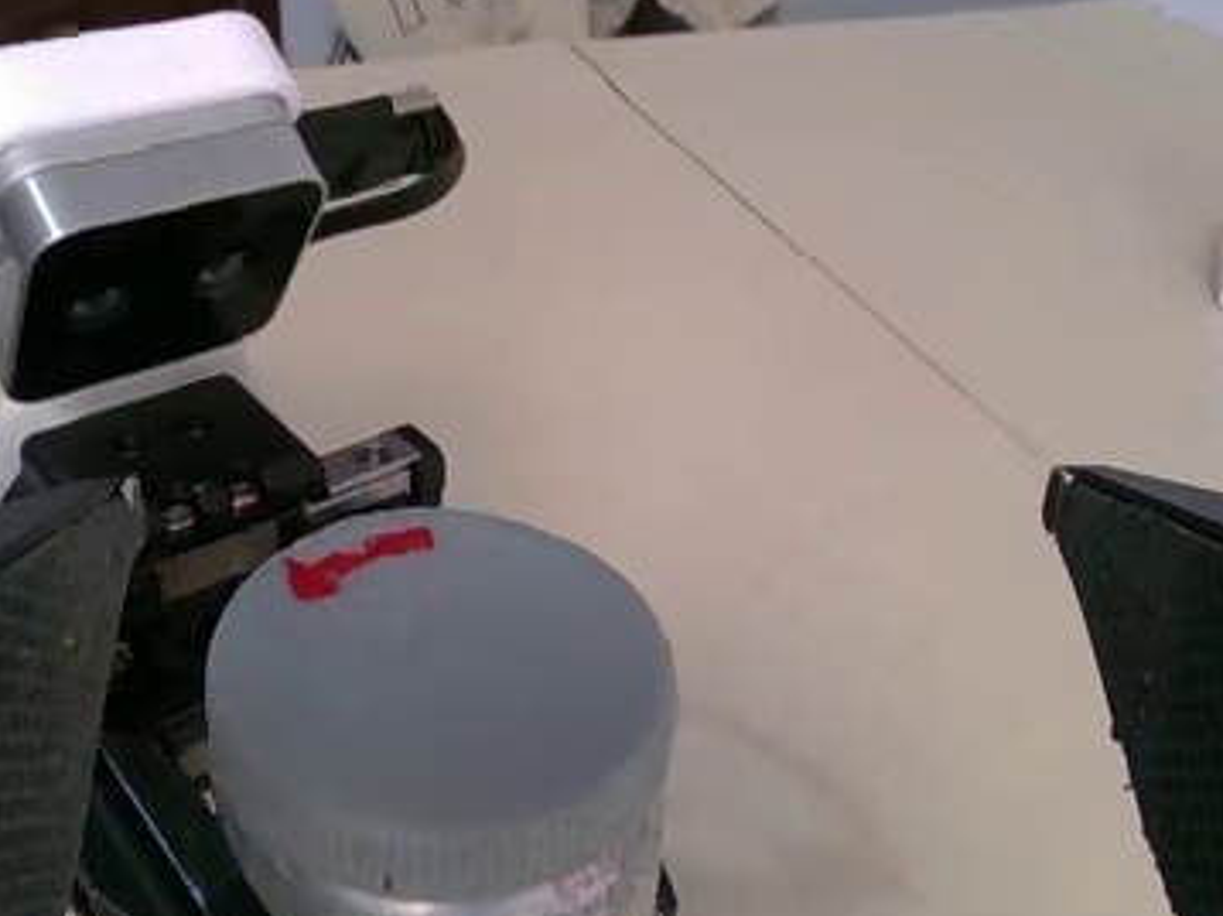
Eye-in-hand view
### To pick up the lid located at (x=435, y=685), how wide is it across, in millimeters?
It's about 48 mm across.

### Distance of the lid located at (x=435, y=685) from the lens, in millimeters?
140 mm, roughly.

